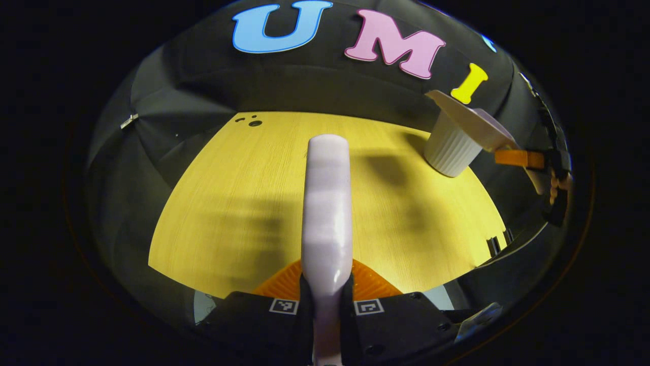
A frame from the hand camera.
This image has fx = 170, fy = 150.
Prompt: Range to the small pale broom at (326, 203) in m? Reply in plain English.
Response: In this image, the depth of the small pale broom at (326, 203) is roughly 0.116 meters.

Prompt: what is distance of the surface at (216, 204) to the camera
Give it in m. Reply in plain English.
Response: The z-distance from the camera to the surface at (216, 204) is 0.298 meters.

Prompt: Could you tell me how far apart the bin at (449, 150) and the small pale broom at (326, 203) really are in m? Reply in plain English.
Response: In the real scene, the bin at (449, 150) and the small pale broom at (326, 203) are separated by 0.500 meters, point to point.

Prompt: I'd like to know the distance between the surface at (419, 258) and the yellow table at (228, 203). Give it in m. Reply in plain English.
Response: In the real scene, the surface at (419, 258) and the yellow table at (228, 203) are separated by 0.420 meters, point to point.

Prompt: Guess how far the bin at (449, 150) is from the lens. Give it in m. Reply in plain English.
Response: Looking through the camera, the bin at (449, 150) is about 0.390 meters away.

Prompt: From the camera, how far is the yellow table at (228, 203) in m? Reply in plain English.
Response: The distance between the lens and the yellow table at (228, 203) is 0.304 meters.

